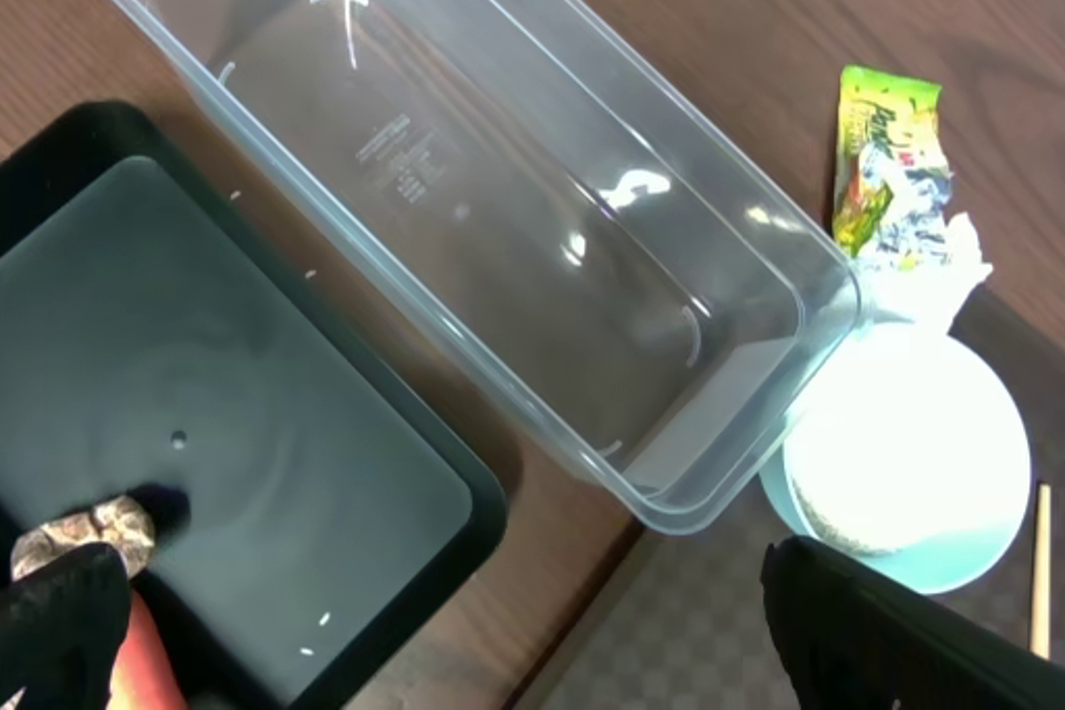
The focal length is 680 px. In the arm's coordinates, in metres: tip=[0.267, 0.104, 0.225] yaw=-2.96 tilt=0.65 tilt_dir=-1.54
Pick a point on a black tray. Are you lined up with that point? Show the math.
Black tray: at (194, 357)
Spot straight below the gripper: (385, 496)
Error right in the picture ~ -0.091 m
Error up in the picture ~ 0.063 m
Picture right, in the arm's axes = (cos(yaw), sin(yaw)) = (cos(-2.96), sin(-2.96)) = (-0.984, -0.181)
Picture up, in the arm's axes = (-sin(yaw), cos(yaw)) = (0.181, -0.984)
Move = error right * picture right + error up * picture up = -0.091 * (-0.984, -0.181) + 0.063 * (0.181, -0.984) = (0.101, -0.046) m
Goal = tip + move = (0.267, 0.104) + (0.101, -0.046) = (0.368, 0.058) m
Distance to move = sqrt(0.101**2 + (-0.046)**2) = 0.111 m
Lined up (within 0.02 m)? 0.111 >= 0.02, so no
